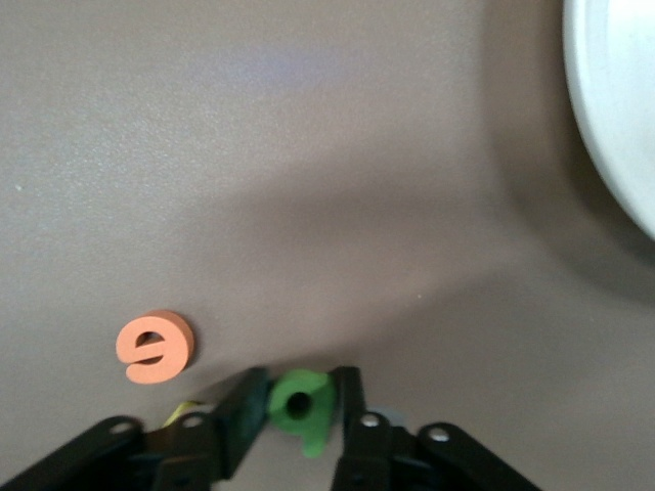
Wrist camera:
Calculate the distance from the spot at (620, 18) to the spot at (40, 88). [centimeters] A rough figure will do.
20 centimetres

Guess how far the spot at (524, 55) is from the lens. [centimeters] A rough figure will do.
The depth is 14 centimetres.

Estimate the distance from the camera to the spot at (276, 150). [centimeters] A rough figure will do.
14 centimetres, roughly.

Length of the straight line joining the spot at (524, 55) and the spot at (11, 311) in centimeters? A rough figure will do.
approx 21 centimetres

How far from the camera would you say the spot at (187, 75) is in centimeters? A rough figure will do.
That's 13 centimetres.

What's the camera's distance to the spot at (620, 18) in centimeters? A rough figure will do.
Close to 13 centimetres.

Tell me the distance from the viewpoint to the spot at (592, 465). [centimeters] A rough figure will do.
Close to 17 centimetres.

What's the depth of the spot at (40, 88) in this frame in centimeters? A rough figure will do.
Its depth is about 13 centimetres.

